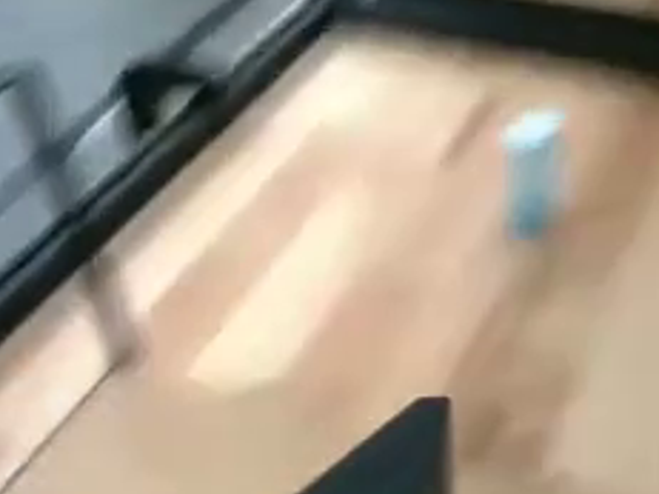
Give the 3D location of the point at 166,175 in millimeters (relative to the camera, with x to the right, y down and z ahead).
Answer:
(-93, -42, 572)

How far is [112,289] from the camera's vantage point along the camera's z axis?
1.659 ft

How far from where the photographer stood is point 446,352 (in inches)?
17.37

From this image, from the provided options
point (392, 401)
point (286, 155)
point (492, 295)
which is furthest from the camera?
point (286, 155)

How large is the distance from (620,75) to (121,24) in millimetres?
2059

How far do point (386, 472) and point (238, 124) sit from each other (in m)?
0.543

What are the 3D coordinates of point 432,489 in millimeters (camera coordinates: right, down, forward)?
(9, 22, 84)

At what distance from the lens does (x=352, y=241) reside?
0.511 meters

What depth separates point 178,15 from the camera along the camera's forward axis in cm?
250.0

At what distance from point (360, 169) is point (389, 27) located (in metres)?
0.169

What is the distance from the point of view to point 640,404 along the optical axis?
1.314 ft

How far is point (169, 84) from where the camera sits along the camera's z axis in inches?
24.08

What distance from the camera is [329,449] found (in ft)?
1.156

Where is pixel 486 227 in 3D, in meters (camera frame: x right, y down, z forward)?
(0.088, -0.011, 0.508)

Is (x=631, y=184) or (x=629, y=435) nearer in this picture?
(x=629, y=435)

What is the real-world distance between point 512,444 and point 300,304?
137mm

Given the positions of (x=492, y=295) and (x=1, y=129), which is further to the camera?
(x=1, y=129)

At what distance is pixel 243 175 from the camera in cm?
56.9

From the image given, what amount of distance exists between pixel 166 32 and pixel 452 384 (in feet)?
7.009

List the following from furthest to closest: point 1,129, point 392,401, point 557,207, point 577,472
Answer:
point 1,129 → point 557,207 → point 392,401 → point 577,472

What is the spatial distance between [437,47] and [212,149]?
0.600ft

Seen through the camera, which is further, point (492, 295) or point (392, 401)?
point (492, 295)

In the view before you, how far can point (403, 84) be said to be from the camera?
0.630 meters
